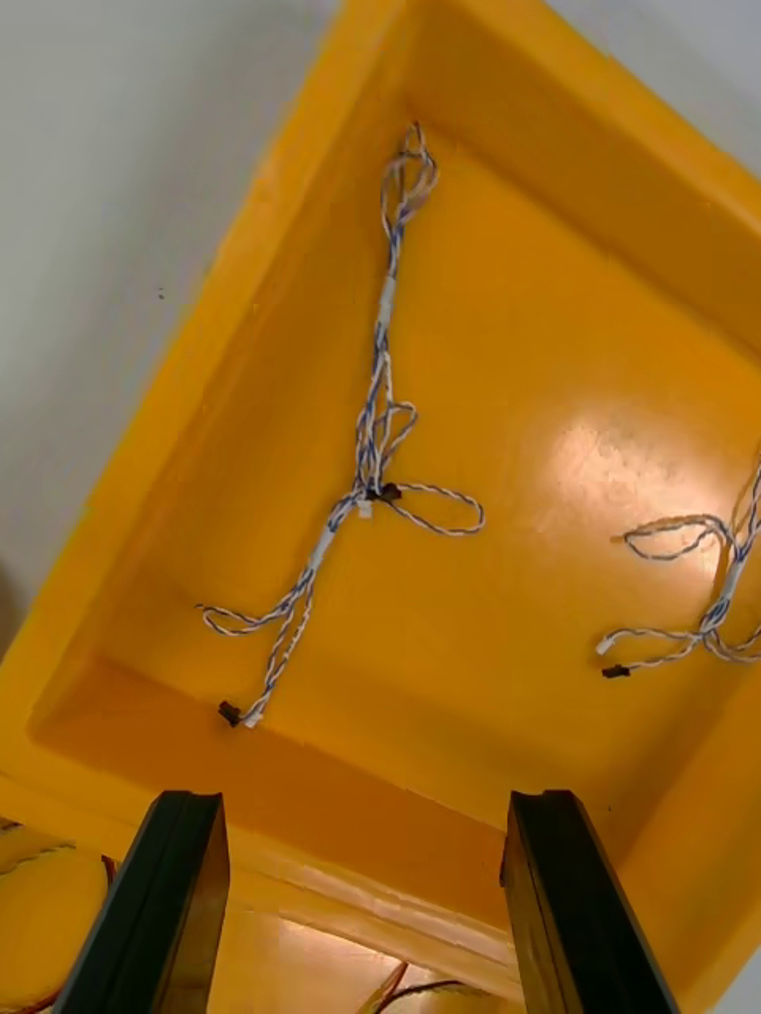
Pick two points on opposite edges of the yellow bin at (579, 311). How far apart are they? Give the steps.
True span ≈ 32.6 cm
Edges: (335, 931), (638, 85)
Apparent span = √((638 - 335)² + (931 - 85)²) = 899 px
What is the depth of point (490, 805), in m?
0.32
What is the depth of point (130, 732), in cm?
24.9
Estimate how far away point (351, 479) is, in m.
0.28
